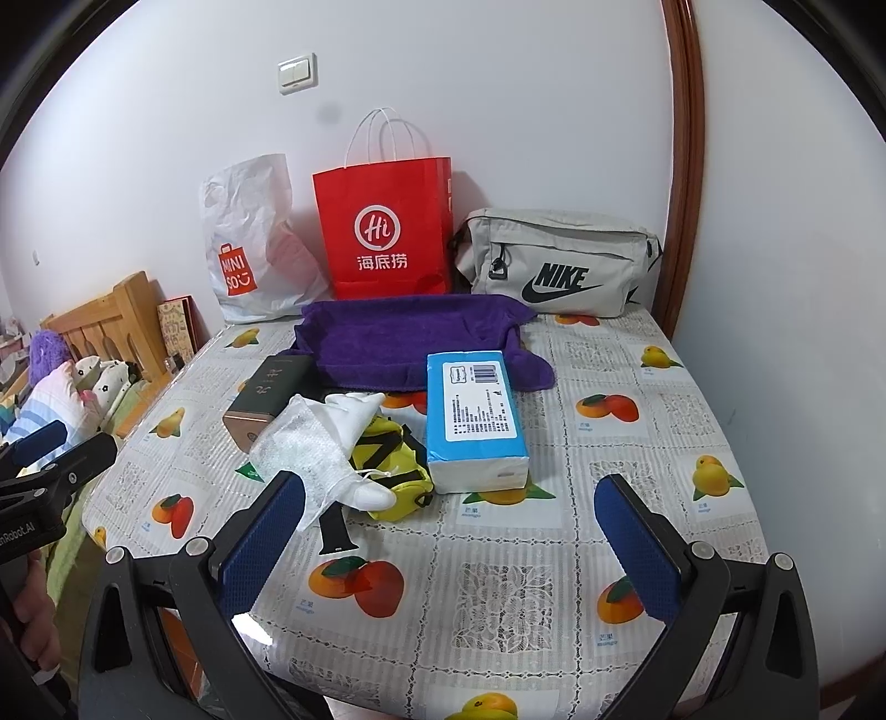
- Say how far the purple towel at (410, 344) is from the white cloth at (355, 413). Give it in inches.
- About 9 inches, straight-line.
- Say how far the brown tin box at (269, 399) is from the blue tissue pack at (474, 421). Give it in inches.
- About 9 inches, straight-line.
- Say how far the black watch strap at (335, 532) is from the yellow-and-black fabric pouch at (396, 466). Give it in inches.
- About 3 inches, straight-line.
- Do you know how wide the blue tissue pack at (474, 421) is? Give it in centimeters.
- About 9 centimeters across.
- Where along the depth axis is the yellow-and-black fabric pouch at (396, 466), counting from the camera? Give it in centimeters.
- Roughly 31 centimeters.
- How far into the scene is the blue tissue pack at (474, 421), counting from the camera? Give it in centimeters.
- Approximately 32 centimeters.
